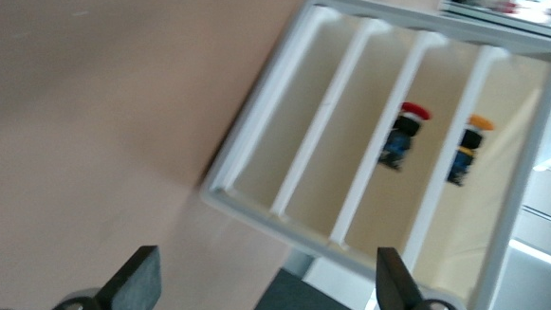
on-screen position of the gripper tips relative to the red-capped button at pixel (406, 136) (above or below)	below
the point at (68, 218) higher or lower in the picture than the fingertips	higher
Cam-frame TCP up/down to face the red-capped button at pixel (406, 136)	up
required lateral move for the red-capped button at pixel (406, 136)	right
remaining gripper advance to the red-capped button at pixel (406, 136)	25.2 centimetres
